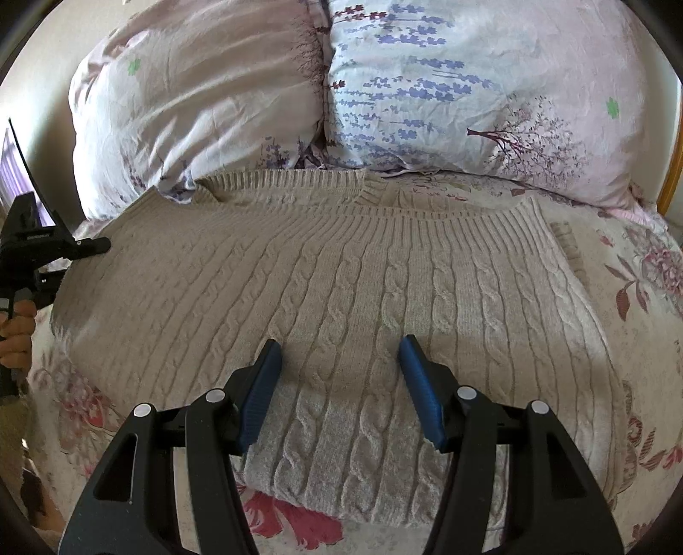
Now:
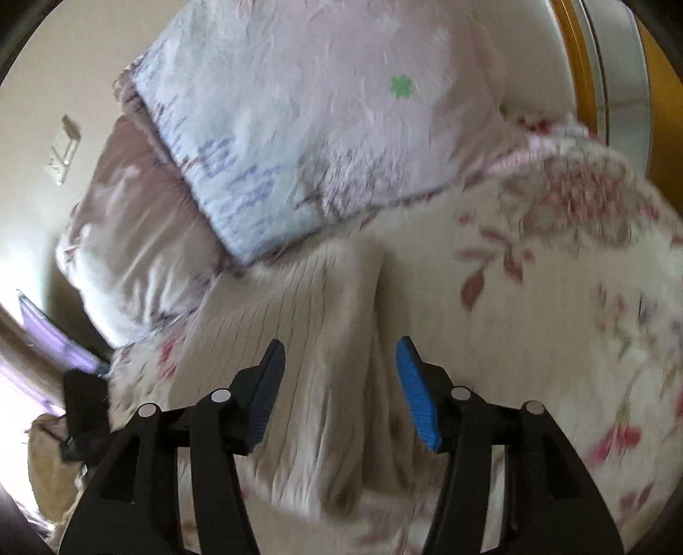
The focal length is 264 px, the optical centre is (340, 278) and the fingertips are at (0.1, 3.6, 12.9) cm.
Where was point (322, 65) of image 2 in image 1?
[575, 45]
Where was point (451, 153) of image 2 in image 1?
[611, 181]
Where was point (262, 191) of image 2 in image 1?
[450, 91]
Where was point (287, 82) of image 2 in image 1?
[541, 28]
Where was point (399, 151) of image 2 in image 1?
[588, 151]
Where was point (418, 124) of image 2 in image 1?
[610, 144]
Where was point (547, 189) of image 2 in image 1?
[649, 252]
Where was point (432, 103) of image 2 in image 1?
[622, 136]
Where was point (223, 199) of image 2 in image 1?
[384, 71]
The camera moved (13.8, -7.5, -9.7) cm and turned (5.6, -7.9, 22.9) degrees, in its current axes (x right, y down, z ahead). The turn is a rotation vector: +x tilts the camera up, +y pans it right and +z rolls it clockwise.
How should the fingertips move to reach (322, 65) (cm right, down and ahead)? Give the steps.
In image 1: (575, 45)
Lens distortion: too large to triangulate
Estimated depth ≈ 17.9 cm
Right of the camera ≈ -1.7 cm
Down from the camera ≈ -19.0 cm
From the fingertips = (right, down, depth) − fingertips = (-1.7, -19.0, 17.9) − (0.1, 3.6, 12.9) = (-1.8, -22.6, 5.0) cm
Would closing now pinch that exact spot? no
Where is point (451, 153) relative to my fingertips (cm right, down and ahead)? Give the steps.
In image 1: (611, 181)
Lens distortion: too large to triangulate
Estimated depth ≈ 22.5 cm
Right of the camera ≈ 11.0 cm
Down from the camera ≈ -12.4 cm
From the fingertips = (right, down, depth) − fingertips = (11.0, -12.4, 22.5) − (0.1, 3.6, 12.9) = (10.9, -16.0, 9.6) cm
Would closing now pinch that exact spot? no
